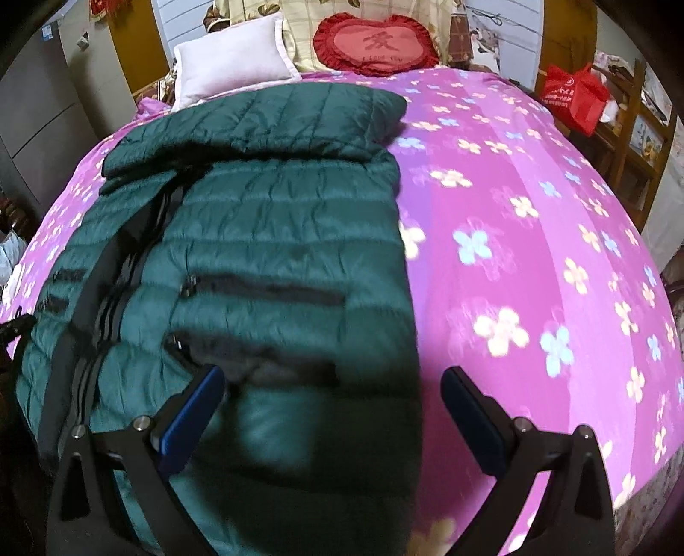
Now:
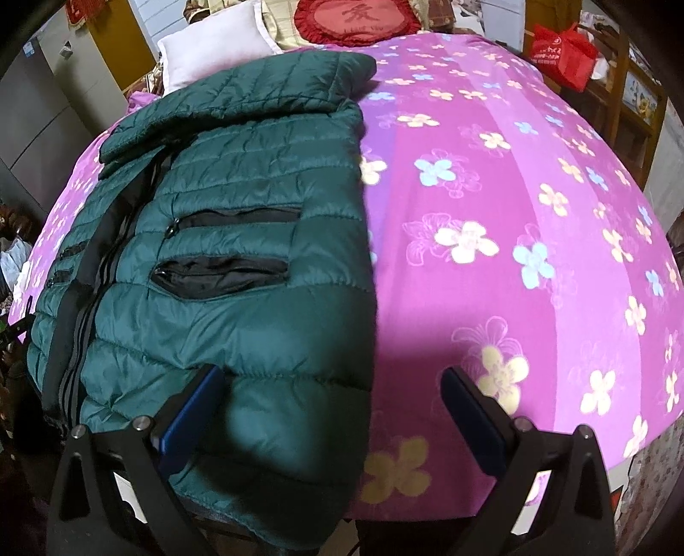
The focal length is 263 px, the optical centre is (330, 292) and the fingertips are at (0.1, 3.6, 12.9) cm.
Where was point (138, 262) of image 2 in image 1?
[147, 323]
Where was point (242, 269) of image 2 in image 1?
[282, 362]
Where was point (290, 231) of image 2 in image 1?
[336, 324]
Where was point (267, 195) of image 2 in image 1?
[305, 268]
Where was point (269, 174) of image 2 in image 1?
[305, 238]
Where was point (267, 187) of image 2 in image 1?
[305, 258]
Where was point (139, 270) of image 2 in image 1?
[149, 334]
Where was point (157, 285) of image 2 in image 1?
[174, 360]
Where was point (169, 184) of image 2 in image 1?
[182, 225]
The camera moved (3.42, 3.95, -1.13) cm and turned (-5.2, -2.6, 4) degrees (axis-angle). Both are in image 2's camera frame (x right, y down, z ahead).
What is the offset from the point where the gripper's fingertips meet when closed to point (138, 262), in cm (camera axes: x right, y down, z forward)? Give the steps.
Match in image 1: (147, 323)
Lens distortion: too large to triangulate
Depth by eye ≈ 16.6 cm
Right of the camera ≈ -15.2 cm
Down from the camera ≈ -2.4 cm
Offset = (right, down, depth) - fingertips = (-15.2, -2.4, 16.6) - (0.1, 3.6, 12.9) = (-15.3, -6.0, 3.7) cm
Between the fingers? no
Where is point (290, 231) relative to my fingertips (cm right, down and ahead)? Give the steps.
Match in image 1: (336, 324)
Lens distortion: small
Without the rotation = (336, 324) rotated by (5.2, 2.6, -4) degrees = (349, 299)
Parallax in y = 299 - 231 = 68 px
Pixels from centre = 299 - 292 = 7 px
Depth = (focal length · move down - pixels from centre · move ahead) / parallax = (263 · 3.95 - 7 · (-1.13)) / 68 = (1038.85 - (-7.91)) / 68 = 1046.76 / 68 = 15.4 cm
Right of the camera = (x - centre x) · depth / focal length = (290 - 330) · 15.4 / 263 = -2.3 cm
Down from the camera = (y - centre y) · depth / focal length = (231 - 292) · 15.4 / 263 = -3.6 cm
Offset = (right, down, depth) - fingertips = (-2.3, -3.6, 15.4) - (0.1, 3.6, 12.9) = (-2.4, -7.2, 2.5) cm
Between the fingers? no
